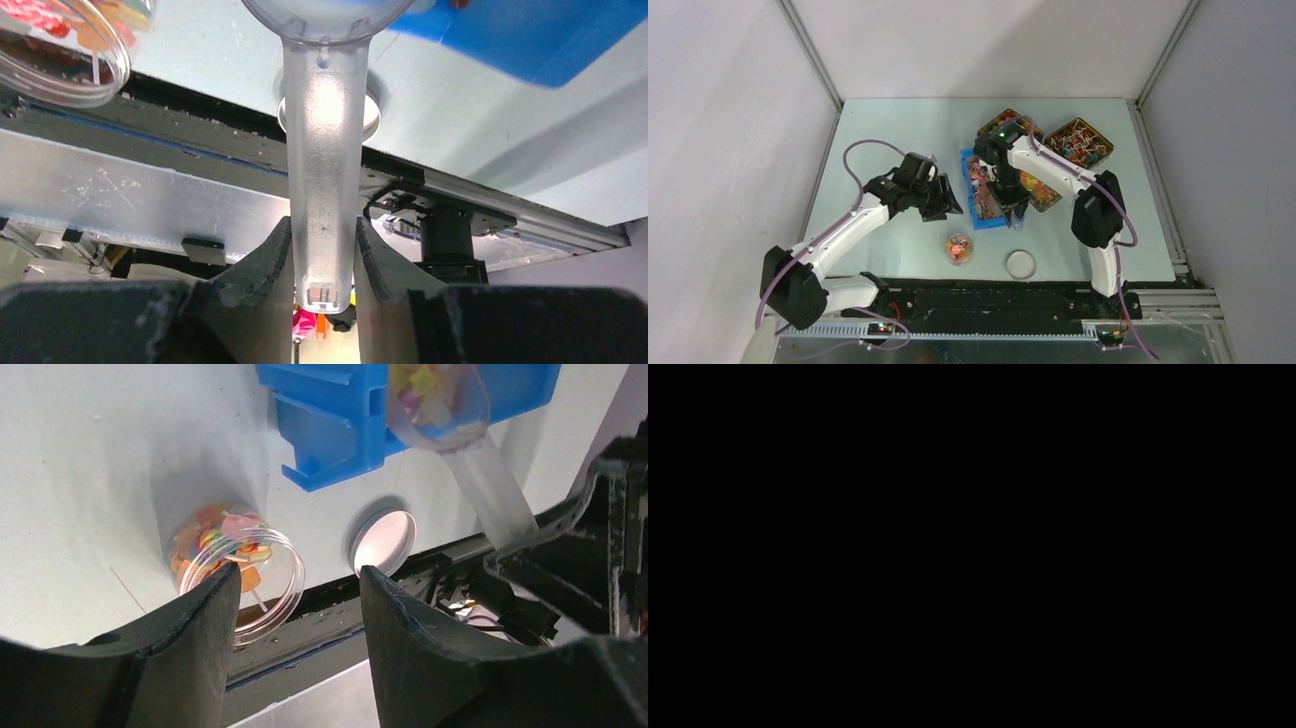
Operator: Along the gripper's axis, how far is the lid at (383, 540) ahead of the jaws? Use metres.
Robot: Something like 0.152 m.
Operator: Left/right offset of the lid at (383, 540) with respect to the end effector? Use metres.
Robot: It comes to 0.088 m right.
